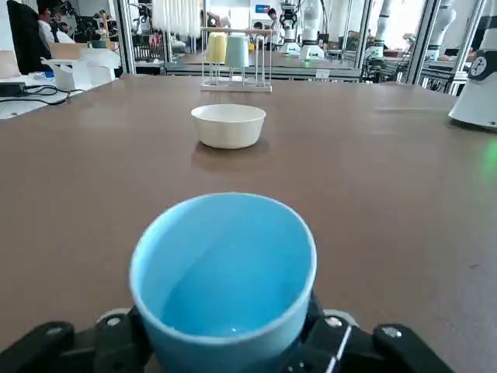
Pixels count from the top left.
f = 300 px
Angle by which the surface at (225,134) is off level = 81 degrees
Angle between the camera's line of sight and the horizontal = 26 degrees
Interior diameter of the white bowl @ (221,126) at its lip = 105 millimeters
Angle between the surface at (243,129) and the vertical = 10 degrees
